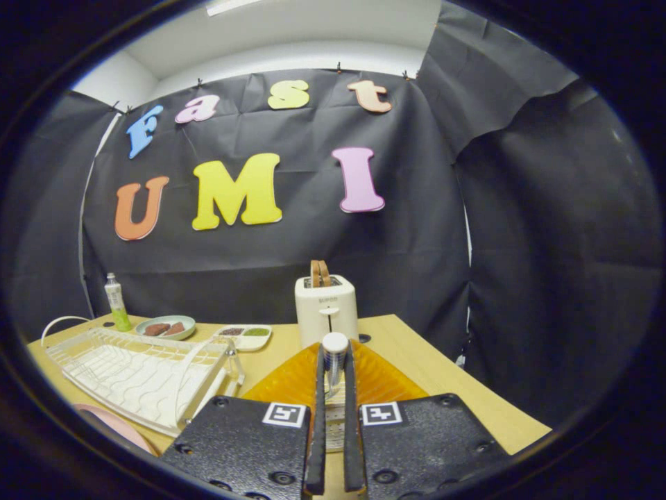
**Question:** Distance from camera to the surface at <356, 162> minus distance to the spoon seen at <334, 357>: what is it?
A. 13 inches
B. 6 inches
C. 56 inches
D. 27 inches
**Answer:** D.

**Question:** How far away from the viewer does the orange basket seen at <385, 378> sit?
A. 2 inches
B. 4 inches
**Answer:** B.

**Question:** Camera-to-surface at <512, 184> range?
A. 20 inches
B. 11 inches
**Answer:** A.

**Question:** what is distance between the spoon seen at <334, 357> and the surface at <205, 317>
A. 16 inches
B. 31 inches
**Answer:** B.

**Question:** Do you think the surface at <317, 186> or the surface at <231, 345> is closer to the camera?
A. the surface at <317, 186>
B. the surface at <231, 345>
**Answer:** B.

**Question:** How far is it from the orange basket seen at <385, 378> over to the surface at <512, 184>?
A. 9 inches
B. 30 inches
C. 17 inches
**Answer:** B.

